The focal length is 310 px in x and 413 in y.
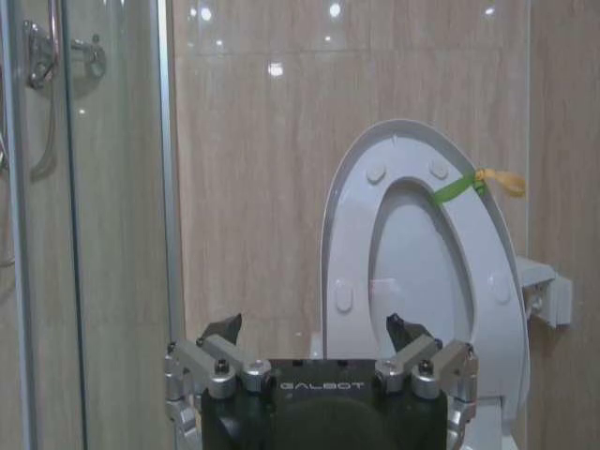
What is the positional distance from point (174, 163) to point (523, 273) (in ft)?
3.349

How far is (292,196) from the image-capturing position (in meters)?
0.942

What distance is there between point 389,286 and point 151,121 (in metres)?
0.731

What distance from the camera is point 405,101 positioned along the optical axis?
3.059 ft

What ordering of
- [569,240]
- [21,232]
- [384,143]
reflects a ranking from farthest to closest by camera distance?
[569,240]
[384,143]
[21,232]

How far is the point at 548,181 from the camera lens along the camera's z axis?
0.869m

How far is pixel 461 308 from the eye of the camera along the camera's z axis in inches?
24.31

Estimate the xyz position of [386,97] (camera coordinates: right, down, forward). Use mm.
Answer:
(264, -303, 932)

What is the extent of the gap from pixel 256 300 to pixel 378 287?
1.382 feet

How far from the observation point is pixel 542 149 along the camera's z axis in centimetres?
89.1

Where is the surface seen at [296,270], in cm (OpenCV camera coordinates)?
(-1.2, 9.4, 94.4)

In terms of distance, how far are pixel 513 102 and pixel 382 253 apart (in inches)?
25.31

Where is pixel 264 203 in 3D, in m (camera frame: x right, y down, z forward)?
(-0.111, -0.060, 0.945)

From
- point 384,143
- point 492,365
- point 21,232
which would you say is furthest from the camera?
point 384,143

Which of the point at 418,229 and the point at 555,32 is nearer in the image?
the point at 418,229

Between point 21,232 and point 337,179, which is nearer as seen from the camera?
point 21,232

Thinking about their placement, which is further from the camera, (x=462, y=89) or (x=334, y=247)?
(x=462, y=89)

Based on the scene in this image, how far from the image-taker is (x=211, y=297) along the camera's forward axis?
3.100 feet

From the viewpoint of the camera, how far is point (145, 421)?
81.6 centimetres

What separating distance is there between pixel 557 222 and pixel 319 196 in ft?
2.215

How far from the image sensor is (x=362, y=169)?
0.665m

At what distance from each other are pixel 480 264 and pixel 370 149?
0.939 feet

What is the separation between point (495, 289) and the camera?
0.582 m
